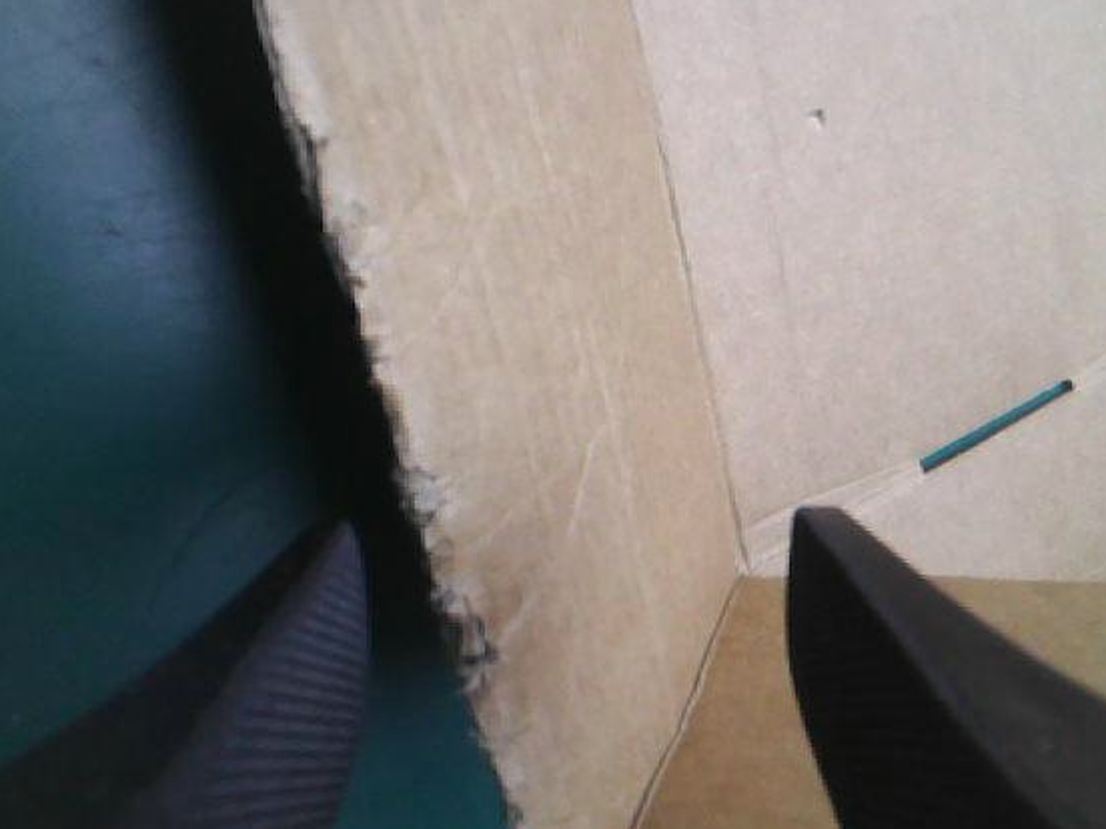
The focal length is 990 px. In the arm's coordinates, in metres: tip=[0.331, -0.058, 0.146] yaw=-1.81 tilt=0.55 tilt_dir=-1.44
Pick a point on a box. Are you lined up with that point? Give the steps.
Box: at (726, 201)
Where the gripper would land: (397, 457)
Offset right in the picture ~ 0.072 m
Offset up in the picture ~ 0.041 m
Picture right, in the arm's axes = (cos(yaw), sin(yaw)) = (cos(-1.81), sin(-1.81)) = (-0.237, -0.972)
Picture up, in the arm's axes = (-sin(yaw), cos(yaw)) = (0.972, -0.237)
Move = offset right * picture right + offset up * picture up = 0.072 * (-0.237, -0.972) + 0.041 * (0.972, -0.237) = (0.023, -0.080) m
New position = tip + move = (0.331, -0.058) + (0.023, -0.080) = (0.354, -0.138) m
Distance to move = sqrt(0.023**2 + (-0.080)**2) = 0.083 m
Lined up (within 0.02 m)? 0.083 >= 0.02, so no
